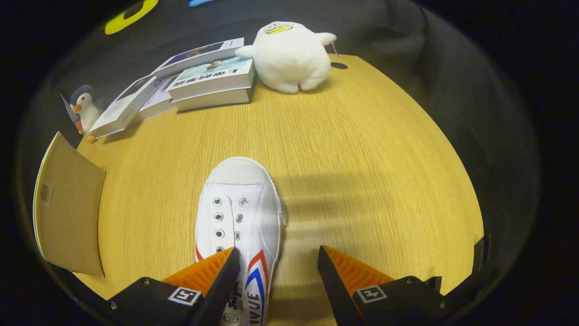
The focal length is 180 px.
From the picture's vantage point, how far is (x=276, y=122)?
0.279 metres

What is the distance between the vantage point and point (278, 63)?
0.870 ft

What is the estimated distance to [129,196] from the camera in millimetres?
211

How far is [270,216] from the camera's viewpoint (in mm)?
151

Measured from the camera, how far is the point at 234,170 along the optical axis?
173 mm

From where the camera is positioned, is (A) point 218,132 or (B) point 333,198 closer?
(B) point 333,198

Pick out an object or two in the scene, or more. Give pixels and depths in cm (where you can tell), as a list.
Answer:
- cardboard storage box (68,210)
- white plush toy (290,56): 25.3 cm
- wooden table (360,154): 24.3 cm
- white canvas shoe (241,219): 14.7 cm

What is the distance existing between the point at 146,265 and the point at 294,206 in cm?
24.5

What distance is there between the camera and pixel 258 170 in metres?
0.174

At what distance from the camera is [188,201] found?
0.683ft

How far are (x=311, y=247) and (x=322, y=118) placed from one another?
0.219 meters

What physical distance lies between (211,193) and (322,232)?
131mm

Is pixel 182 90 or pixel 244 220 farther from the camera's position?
pixel 182 90

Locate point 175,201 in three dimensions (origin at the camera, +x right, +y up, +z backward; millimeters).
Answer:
(-160, -58, -208)

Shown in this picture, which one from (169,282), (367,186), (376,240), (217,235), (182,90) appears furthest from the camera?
(182,90)

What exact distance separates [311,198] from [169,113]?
36.2cm

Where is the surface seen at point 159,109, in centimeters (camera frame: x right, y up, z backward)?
(-29.7, 15.5, -31.6)

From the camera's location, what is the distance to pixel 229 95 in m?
0.291
